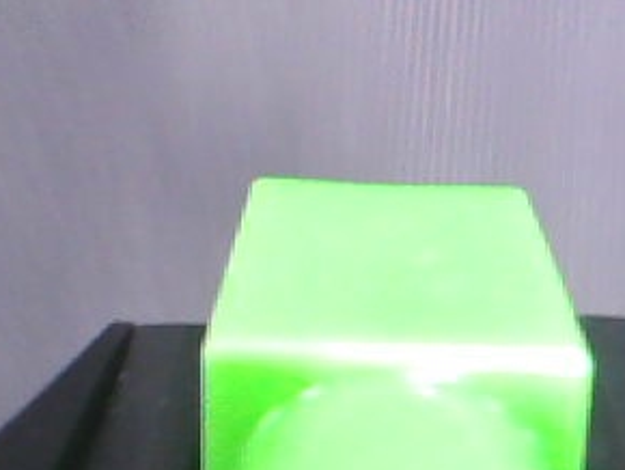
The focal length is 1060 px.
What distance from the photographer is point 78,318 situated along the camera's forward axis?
22.5 cm

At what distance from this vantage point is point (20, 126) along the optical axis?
0.746ft

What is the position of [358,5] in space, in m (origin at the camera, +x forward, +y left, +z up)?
(0.227, -0.010, 0.050)

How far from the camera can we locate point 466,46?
226mm

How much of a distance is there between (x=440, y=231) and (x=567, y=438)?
0.025 m

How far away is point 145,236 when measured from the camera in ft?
0.746

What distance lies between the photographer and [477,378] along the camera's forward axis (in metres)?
0.089

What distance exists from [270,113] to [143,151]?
28 millimetres

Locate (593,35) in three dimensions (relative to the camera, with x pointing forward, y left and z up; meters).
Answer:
(0.225, -0.061, 0.043)

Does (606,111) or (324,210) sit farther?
(606,111)

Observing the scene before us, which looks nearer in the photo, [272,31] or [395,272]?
[395,272]

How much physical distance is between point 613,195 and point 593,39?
0.034 metres

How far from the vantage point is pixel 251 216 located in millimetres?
108

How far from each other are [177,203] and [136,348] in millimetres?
126

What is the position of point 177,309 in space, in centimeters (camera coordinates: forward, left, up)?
(22.7, 2.8, -1.5)

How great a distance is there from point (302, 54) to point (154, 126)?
0.035 metres

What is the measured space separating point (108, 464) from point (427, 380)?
0.086ft

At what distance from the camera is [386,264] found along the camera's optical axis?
0.328ft

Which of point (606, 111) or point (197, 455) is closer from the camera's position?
point (197, 455)

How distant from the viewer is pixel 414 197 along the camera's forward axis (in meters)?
0.112

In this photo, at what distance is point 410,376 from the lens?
0.293 feet
